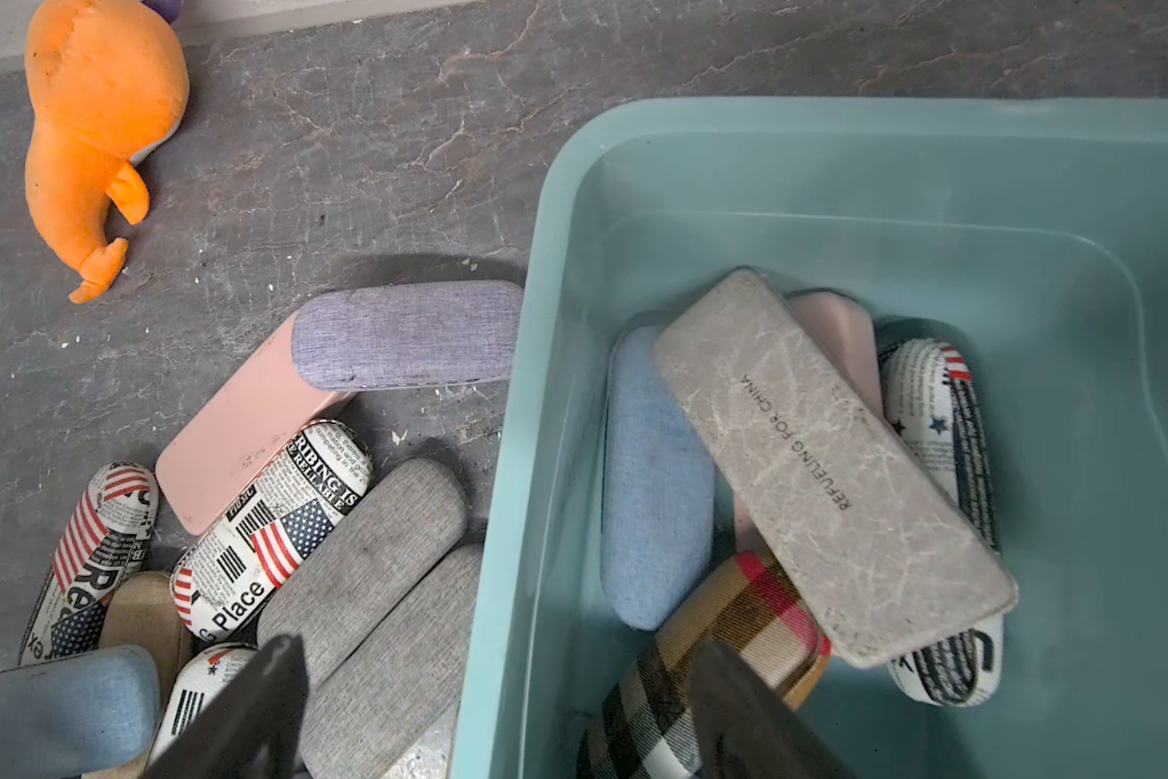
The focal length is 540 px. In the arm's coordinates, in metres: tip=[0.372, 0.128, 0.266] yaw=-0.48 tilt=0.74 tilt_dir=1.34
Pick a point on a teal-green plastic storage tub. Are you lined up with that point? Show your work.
Teal-green plastic storage tub: at (1085, 237)
Spot straight below the gripper: (595, 550)
Error right in the picture ≈ 0.187 m
Error up in the picture ≈ 0.114 m
Picture right, in the arm's axes = (cos(yaw), sin(yaw)) = (cos(-0.48), sin(-0.48)) = (0.887, -0.462)
Picture up, in the arm's axes = (-sin(yaw), cos(yaw)) = (0.462, 0.887)
Move = error right × picture right + error up × picture up = 0.187 × (0.887, -0.462) + 0.114 × (0.462, 0.887) = (0.219, 0.015) m
New position = tip + move = (0.372, 0.128) + (0.219, 0.015) = (0.591, 0.143) m
Distance to move = √(0.219² + 0.015²) = 0.220 m
Lined up (within 0.02 m)? 0.220 ≥ 0.02, so no
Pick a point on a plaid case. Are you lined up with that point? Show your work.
Plaid case: at (637, 760)
Spot straight below the gripper: (595, 550)
Error right in the picture ≈ 0.020 m
Error up in the picture ≈ -0.079 m
Picture right, in the arm's axes = (cos(yaw), sin(yaw)) = (cos(-0.48), sin(-0.48)) = (0.887, -0.462)
Picture up, in the arm's axes = (-sin(yaw), cos(yaw)) = (0.462, 0.887)
Move = error right × picture right + error up × picture up = 0.020 × (0.887, -0.462) + (-0.079) × (0.462, 0.887) = (-0.019, -0.079) m
New position = tip + move = (0.372, 0.128) + (-0.019, -0.079) = (0.353, 0.049) m
Distance to move = √((-0.019)² + (-0.079)²) = 0.081 m
Lined up (within 0.02 m)? 0.081 ≥ 0.02, so no
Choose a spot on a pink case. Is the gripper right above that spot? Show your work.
Pink case: at (264, 403)
Spot straight below the gripper: (595, 550)
Error right in the picture ≈ -0.223 m
Error up in the picture ≈ 0.088 m
Picture right, in the arm's axes = (cos(yaw), sin(yaw)) = (cos(-0.48), sin(-0.48)) = (0.887, -0.462)
Picture up, in the arm's axes = (-sin(yaw), cos(yaw)) = (0.462, 0.887)
Move = error right × picture right + error up × picture up = -0.223 × (0.887, -0.462) + 0.088 × (0.462, 0.887) = (-0.157, 0.181) m
New position = tip + move = (0.372, 0.128) + (-0.157, 0.181) = (0.215, 0.309) m
Distance to move = √((-0.157)² + 0.181²) = 0.240 m
Lined up (within 0.02 m)? 0.240 ≥ 0.02, so no
